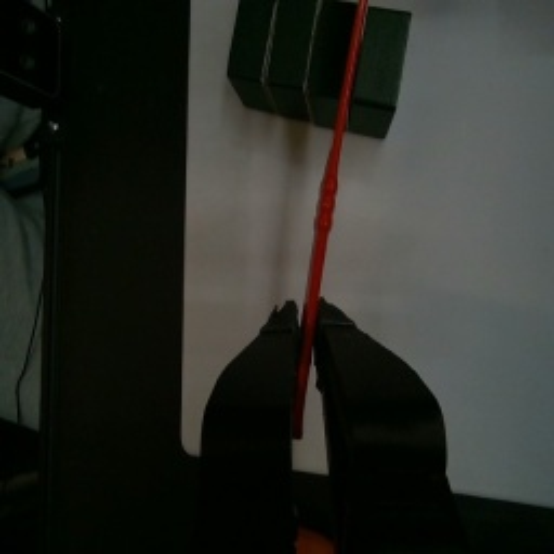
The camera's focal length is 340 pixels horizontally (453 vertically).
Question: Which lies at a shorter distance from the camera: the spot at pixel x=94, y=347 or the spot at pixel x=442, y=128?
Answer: From the camera's viewpoint, the closer of the spot at pixel x=94, y=347 and the spot at pixel x=442, y=128 is the spot at pixel x=442, y=128.

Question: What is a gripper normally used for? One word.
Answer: Grasping

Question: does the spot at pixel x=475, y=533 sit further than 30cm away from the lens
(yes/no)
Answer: No.

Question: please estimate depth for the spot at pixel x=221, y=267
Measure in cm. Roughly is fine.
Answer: Seen from the camera, the spot at pixel x=221, y=267 lies at a depth of 21cm.

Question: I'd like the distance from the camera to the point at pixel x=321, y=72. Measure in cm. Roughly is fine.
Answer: The point at pixel x=321, y=72 lies at roughly 15cm from the camera.

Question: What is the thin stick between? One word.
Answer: Jaws

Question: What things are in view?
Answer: Red stick, dark green blocks, black gripper, white surface

